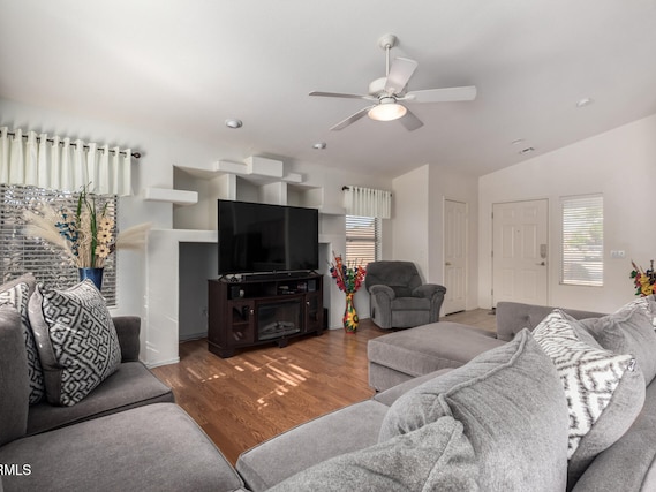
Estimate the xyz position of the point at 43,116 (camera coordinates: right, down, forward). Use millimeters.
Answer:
(-2412, -1092, 2801)

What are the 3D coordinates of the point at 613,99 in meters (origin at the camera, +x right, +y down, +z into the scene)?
(3.25, -1.67, 3.98)

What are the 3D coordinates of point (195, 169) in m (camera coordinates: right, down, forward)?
(-1.48, -0.85, 3.74)

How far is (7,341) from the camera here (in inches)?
45.3

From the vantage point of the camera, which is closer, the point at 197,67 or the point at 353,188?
the point at 197,67

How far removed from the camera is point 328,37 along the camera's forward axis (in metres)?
2.39

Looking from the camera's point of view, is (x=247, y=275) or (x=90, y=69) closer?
(x=90, y=69)

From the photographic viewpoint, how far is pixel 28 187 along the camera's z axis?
275 centimetres

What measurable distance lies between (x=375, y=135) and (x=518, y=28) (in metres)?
1.79

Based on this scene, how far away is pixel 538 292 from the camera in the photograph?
224 inches

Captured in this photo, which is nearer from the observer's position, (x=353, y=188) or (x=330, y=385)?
(x=330, y=385)

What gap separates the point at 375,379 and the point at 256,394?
3.03ft

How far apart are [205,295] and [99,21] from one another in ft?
10.1

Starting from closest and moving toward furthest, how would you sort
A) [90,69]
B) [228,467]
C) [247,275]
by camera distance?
[228,467], [90,69], [247,275]

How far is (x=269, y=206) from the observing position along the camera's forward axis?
397 centimetres

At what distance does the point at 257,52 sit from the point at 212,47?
12.3 inches

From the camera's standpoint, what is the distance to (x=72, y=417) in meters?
1.32

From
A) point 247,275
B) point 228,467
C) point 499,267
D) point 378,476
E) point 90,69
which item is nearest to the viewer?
point 378,476

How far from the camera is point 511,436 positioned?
58cm

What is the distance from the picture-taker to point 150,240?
323cm

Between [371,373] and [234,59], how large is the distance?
256 cm

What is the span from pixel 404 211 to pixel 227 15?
13.7 ft

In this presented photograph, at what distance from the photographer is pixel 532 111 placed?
397 cm
